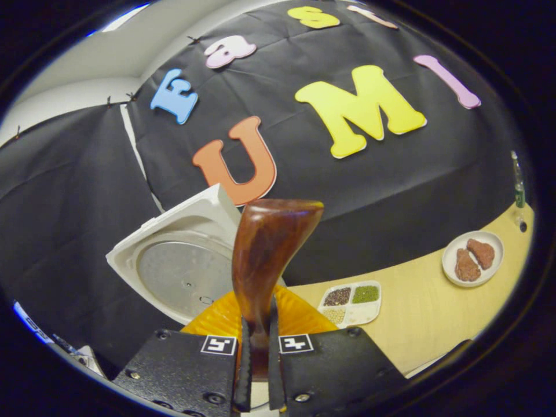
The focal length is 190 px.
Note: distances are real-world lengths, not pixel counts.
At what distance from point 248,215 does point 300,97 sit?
59.6cm

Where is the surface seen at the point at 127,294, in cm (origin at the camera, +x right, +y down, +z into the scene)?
(-63.3, 42.3, 51.9)

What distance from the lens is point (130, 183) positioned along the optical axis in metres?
0.61

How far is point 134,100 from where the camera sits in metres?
0.56

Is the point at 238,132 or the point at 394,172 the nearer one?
the point at 394,172

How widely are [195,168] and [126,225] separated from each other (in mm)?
450

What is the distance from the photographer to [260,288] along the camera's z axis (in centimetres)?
8.0

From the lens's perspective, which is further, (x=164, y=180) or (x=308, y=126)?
(x=164, y=180)

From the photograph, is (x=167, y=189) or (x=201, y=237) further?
(x=167, y=189)

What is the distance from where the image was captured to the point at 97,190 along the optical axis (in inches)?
23.52

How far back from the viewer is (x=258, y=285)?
79mm

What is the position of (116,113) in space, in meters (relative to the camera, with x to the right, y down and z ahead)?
(-0.812, -0.585, 0.563)

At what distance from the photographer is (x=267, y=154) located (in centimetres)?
56.2

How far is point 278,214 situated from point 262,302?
5.4 centimetres

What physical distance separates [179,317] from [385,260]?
627 millimetres

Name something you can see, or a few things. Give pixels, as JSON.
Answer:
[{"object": "open lid", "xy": [176, 267]}, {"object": "table", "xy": [417, 318]}]

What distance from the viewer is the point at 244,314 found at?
0.09 metres

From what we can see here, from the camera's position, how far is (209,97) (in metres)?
0.54
